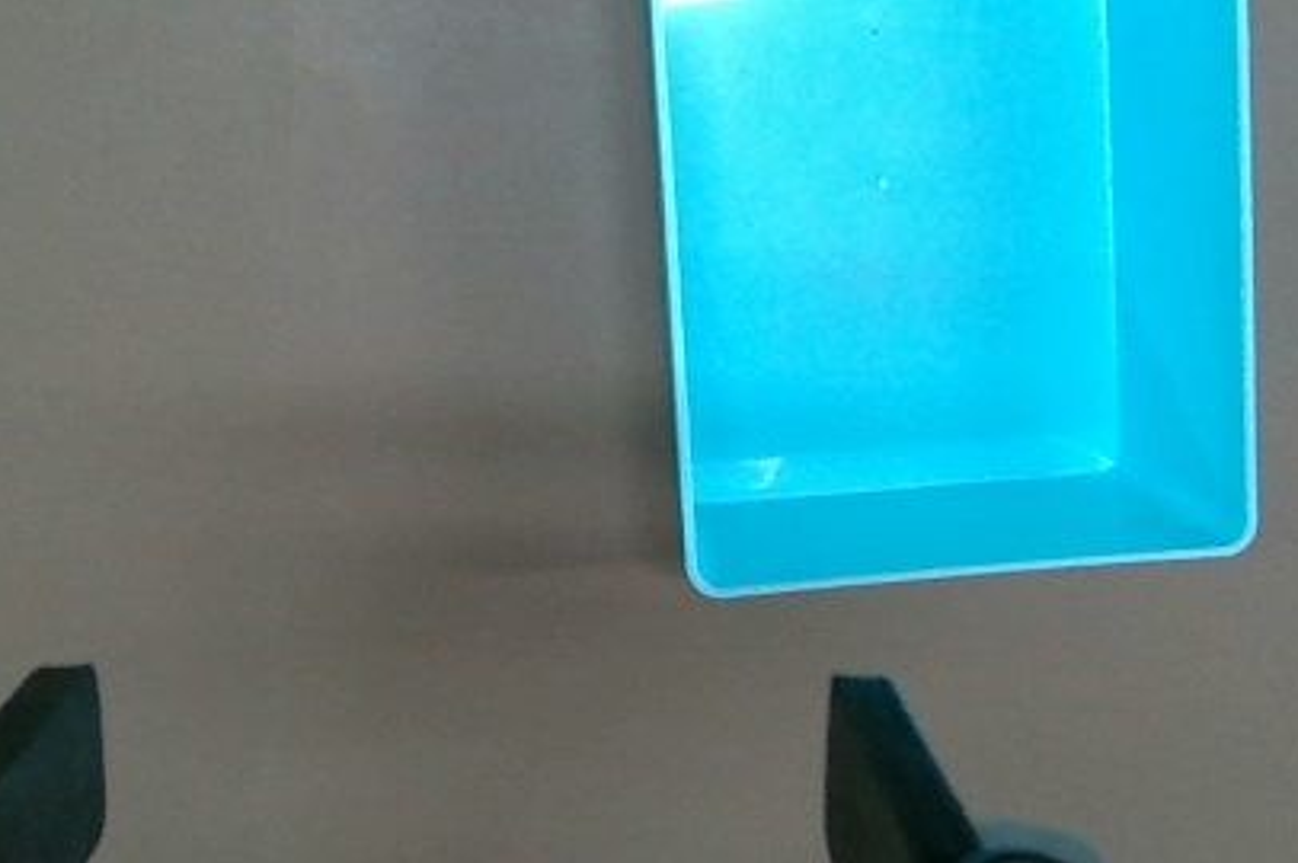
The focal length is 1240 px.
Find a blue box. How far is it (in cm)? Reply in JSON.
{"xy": [951, 14], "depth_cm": 59.4}
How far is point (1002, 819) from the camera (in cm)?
62.5
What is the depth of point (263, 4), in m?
0.585
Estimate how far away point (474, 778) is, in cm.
61.8
